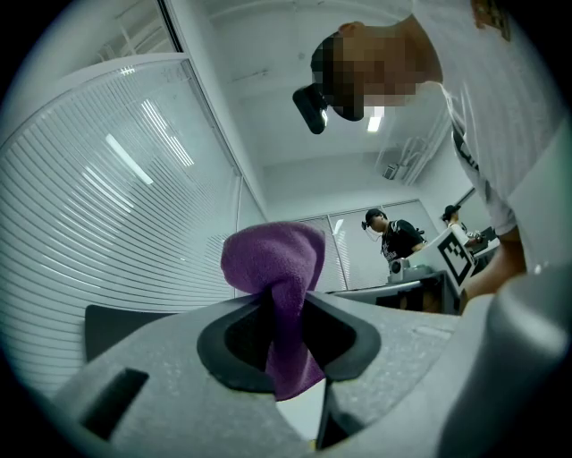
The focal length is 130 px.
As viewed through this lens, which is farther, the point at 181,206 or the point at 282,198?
the point at 282,198

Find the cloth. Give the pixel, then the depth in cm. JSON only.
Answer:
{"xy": [275, 278], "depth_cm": 9.1}

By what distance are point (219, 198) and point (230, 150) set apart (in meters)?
0.62

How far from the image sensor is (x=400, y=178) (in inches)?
110.55

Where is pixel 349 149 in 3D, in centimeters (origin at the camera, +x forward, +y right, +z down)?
(285.6, 156.2, -189.7)

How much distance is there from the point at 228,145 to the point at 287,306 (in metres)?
1.52

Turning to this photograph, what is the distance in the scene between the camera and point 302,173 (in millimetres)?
3019

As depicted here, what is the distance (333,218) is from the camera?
257.1 cm

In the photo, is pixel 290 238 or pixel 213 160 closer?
pixel 290 238

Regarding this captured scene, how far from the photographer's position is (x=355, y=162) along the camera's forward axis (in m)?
3.02

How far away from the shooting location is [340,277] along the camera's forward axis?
7.028ft

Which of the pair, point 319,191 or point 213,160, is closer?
point 213,160

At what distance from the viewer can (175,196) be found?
533 millimetres

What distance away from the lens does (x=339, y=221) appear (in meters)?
2.54

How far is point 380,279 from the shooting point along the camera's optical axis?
202.7 centimetres

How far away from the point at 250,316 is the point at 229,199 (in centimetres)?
124.6

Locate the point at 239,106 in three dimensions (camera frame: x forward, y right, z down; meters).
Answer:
(1.622, -0.735, -1.899)

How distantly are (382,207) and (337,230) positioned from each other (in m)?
1.22
